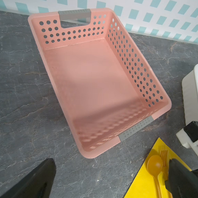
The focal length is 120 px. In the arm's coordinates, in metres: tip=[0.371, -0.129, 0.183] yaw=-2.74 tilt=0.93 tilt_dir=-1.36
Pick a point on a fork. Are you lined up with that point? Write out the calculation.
Fork: at (164, 157)
Where the gripper would land if lowered vertically: (88, 161)
Gap right in the picture ~ 0.182 m
Gap up in the picture ~ 0.005 m
Picture right, in the arm's axes = (cos(yaw), sin(yaw)) = (cos(-2.74), sin(-2.74)) = (-0.920, -0.391)
Picture up, in the arm's axes = (-sin(yaw), cos(yaw)) = (0.391, -0.920)
Move = gap right * picture right + gap up * picture up = 0.182 * (-0.920, -0.391) + 0.005 * (0.391, -0.920) = (-0.165, -0.076) m
New position = tip + move = (0.371, -0.129) + (-0.165, -0.076) = (0.206, -0.205) m
Distance to move = sqrt((-0.165)**2 + (-0.076)**2) = 0.182 m
Lined up (within 0.02 m)? 0.182 >= 0.02, so no
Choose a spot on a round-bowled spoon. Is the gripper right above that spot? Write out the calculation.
Round-bowled spoon: at (155, 166)
Where the gripper would land if lowered vertically: (88, 161)
Gap right in the picture ~ 0.150 m
Gap up in the picture ~ -0.012 m
Picture right, in the arm's axes = (cos(yaw), sin(yaw)) = (cos(-2.74), sin(-2.74)) = (-0.920, -0.391)
Picture up, in the arm's axes = (-sin(yaw), cos(yaw)) = (0.391, -0.920)
Move = gap right * picture right + gap up * picture up = 0.150 * (-0.920, -0.391) + (-0.012) * (0.391, -0.920) = (-0.143, -0.048) m
New position = tip + move = (0.371, -0.129) + (-0.143, -0.048) = (0.228, -0.177) m
Distance to move = sqrt((-0.143)**2 + (-0.048)**2) = 0.151 m
Lined up (within 0.02 m)? 0.151 >= 0.02, so no
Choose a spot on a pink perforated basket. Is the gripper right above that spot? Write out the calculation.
Pink perforated basket: at (165, 100)
Where the gripper would land if lowered vertically: (88, 161)
Gap right in the picture ~ 0.153 m
Gap up in the picture ~ 0.114 m
Picture right, in the arm's axes = (cos(yaw), sin(yaw)) = (cos(-2.74), sin(-2.74)) = (-0.920, -0.391)
Picture up, in the arm's axes = (-sin(yaw), cos(yaw)) = (0.391, -0.920)
Move = gap right * picture right + gap up * picture up = 0.153 * (-0.920, -0.391) + 0.114 * (0.391, -0.920) = (-0.096, -0.165) m
New position = tip + move = (0.371, -0.129) + (-0.096, -0.165) = (0.275, -0.294) m
Distance to move = sqrt((-0.096)**2 + (-0.165)**2) = 0.191 m
Lined up (within 0.02 m)? 0.191 >= 0.02, so no
